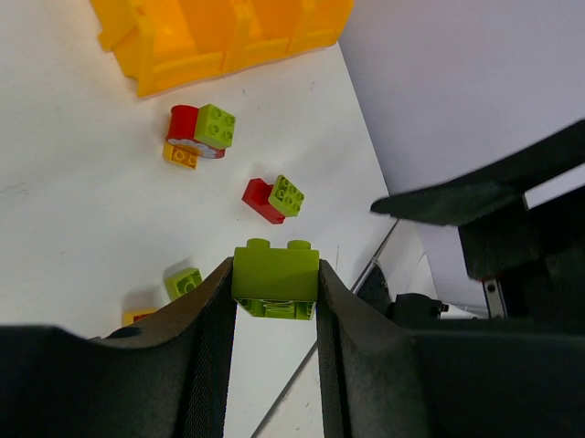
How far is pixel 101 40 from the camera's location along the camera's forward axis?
0.33 meters

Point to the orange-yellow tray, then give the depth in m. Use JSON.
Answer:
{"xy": [183, 68], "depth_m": 0.354}

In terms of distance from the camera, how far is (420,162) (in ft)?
2.35

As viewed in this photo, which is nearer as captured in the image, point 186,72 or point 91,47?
point 91,47

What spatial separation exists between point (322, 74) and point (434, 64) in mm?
190

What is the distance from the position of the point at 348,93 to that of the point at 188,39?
335 millimetres

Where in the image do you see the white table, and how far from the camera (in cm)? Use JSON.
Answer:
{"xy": [73, 202], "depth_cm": 31.1}

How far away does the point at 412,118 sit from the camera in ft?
2.20

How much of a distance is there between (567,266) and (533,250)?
0.059 feet

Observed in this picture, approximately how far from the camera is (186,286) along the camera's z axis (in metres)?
0.37

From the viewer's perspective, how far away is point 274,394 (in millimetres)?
485

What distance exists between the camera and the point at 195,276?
385 millimetres

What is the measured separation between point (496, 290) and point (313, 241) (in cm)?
35.1

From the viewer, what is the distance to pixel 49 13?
0.30 meters

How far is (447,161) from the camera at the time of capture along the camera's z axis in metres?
0.69

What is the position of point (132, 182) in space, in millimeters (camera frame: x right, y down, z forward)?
(-157, -39, 351)

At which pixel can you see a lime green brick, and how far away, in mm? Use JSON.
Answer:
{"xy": [274, 274], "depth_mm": 131}

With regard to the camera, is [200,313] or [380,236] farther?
[380,236]

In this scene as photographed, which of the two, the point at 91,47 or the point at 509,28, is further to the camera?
the point at 509,28

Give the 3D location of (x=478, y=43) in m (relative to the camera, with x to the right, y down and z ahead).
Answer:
(0.289, -0.275, 0.545)
